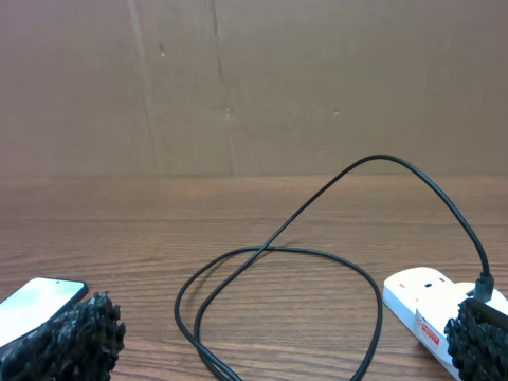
### What's the range from the camera to the phone near (x=43, y=297)?
approx. 35.8 cm

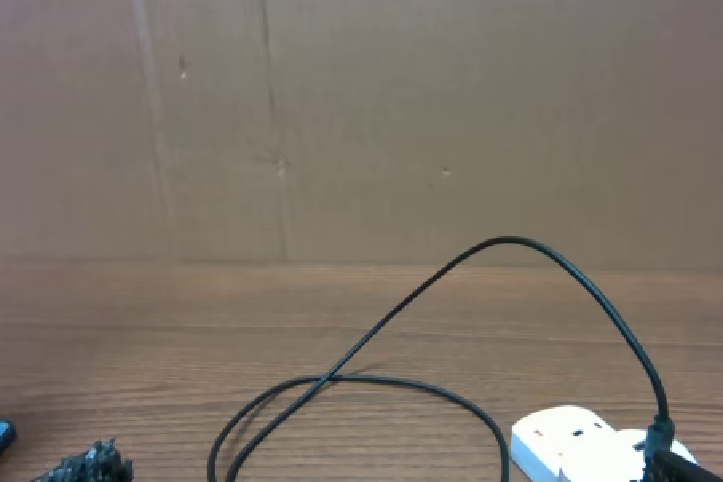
### What's the range from the camera to the white adapter near (x=578, y=457)?
approx. 27.6 cm

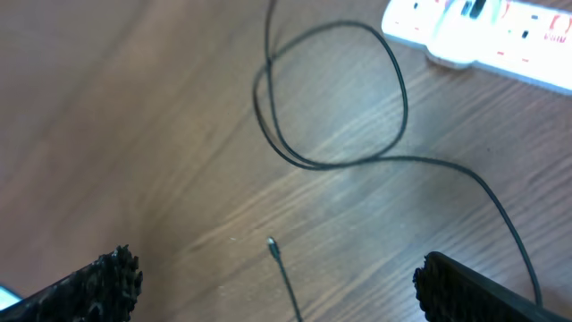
### What's the range from the camera to the white power strip near (x=507, y=37)?
approx. 28.5 cm

